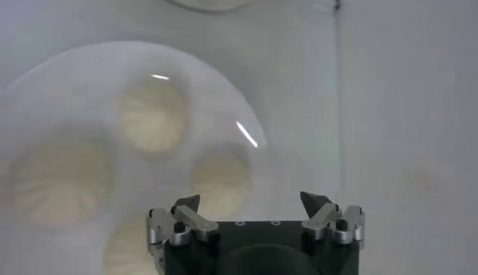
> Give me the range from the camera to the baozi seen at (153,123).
About 29.2 centimetres.
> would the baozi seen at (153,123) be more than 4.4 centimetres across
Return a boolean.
True
